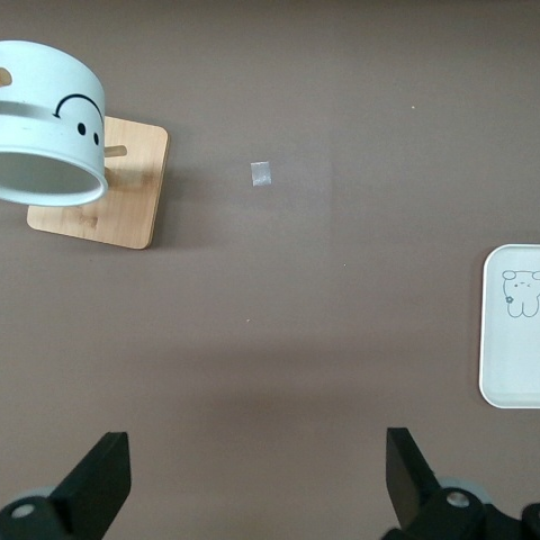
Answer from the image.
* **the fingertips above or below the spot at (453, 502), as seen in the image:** above
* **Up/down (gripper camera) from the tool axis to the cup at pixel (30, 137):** up
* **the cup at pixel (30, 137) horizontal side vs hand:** left
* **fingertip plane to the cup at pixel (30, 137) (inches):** 4.9
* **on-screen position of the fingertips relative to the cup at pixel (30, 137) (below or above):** below
